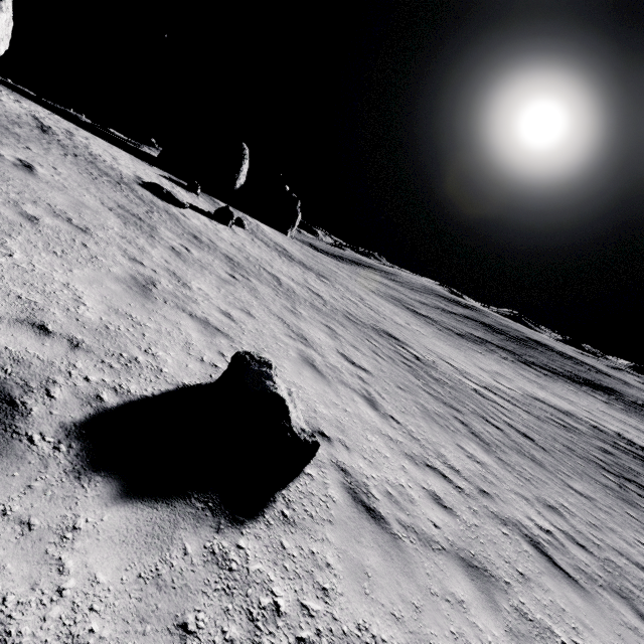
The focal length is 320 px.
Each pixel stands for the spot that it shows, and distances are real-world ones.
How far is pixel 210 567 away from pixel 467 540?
4.18 meters

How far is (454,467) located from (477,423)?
5.12 metres

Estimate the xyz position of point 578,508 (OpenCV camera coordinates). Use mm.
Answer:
(7015, 5113, 8820)

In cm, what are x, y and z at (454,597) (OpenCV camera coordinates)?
(156, 324, 379)

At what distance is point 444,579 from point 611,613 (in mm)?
3829

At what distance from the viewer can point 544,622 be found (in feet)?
14.0

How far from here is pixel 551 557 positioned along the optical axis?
5863 mm

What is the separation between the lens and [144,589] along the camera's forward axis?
87.9 inches

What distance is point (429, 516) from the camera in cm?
500

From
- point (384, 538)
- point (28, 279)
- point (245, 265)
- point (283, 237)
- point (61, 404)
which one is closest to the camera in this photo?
point (61, 404)

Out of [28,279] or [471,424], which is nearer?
[28,279]

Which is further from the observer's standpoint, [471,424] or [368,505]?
[471,424]

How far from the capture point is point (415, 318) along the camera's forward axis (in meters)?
34.3

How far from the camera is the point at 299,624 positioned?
2586 millimetres

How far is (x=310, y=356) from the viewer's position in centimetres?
856

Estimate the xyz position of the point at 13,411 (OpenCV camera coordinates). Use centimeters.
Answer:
(-271, 78, 282)

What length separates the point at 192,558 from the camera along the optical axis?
257 centimetres

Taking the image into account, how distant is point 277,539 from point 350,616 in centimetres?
90

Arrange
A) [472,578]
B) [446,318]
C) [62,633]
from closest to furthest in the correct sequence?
[62,633] < [472,578] < [446,318]

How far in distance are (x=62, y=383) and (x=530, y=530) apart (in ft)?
27.1

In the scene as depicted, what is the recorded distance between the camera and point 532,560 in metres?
5.44

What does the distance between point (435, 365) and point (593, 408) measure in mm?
20627

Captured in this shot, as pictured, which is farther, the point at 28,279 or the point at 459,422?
the point at 459,422
